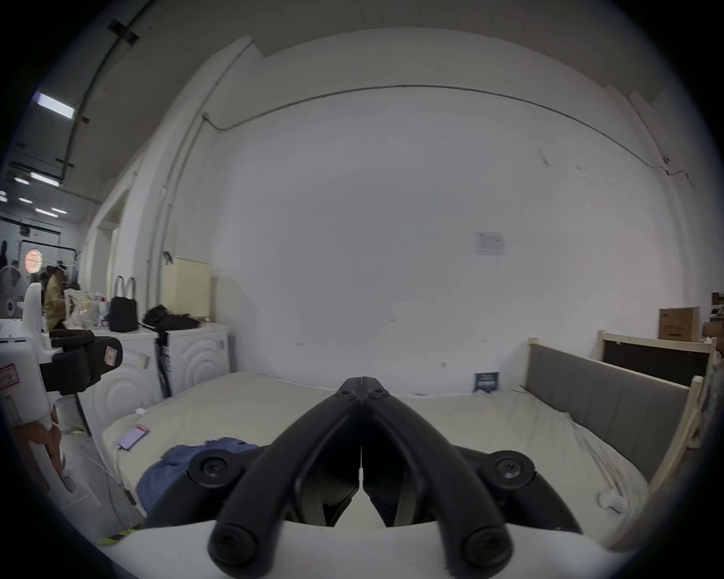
Relative to the camera, the spot at x=255, y=147 sits at a depth of 6 ft.
Relative to the camera, the spot at x=285, y=265 sits at a depth of 5 ft.
Relative to the camera, the spot at x=378, y=253 sits at a depth of 5 ft.
Relative to the camera, the spot at x=391, y=216 sits at a depth of 5 ft.
